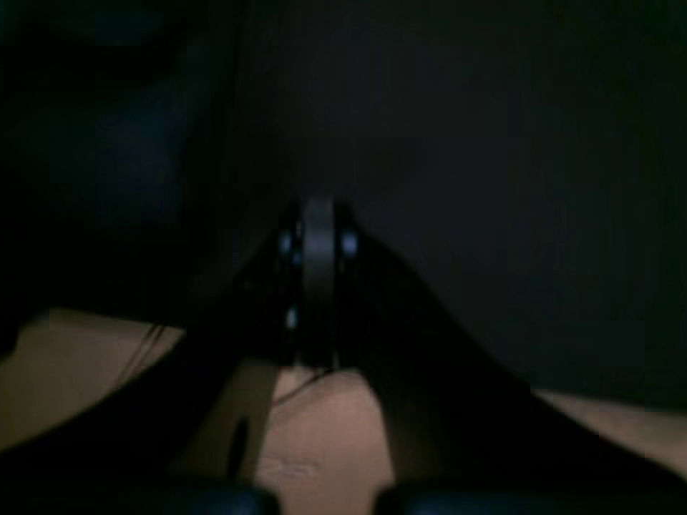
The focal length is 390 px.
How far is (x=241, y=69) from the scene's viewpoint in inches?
6.54

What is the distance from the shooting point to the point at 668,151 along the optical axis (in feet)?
0.524

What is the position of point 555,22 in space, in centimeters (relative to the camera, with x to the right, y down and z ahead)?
(8.0, -8.9, 15.2)

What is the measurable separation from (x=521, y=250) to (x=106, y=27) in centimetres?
20.7

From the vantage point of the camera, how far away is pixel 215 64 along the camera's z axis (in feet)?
0.545

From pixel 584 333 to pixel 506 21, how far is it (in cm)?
13.8

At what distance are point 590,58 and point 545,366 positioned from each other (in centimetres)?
13.3

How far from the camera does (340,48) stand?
161mm

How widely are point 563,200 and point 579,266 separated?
0.100 feet

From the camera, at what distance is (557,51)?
155 mm

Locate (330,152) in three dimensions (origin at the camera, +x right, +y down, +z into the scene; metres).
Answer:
(-0.006, -0.046, 0.172)

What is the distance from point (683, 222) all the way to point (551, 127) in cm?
6.8

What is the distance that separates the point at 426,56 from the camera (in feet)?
0.522

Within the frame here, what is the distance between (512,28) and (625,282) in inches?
4.59

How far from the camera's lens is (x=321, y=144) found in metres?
0.171

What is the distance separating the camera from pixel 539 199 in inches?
6.67

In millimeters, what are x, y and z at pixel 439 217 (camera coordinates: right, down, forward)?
(42, -18, 175)

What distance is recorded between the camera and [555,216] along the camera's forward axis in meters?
0.171
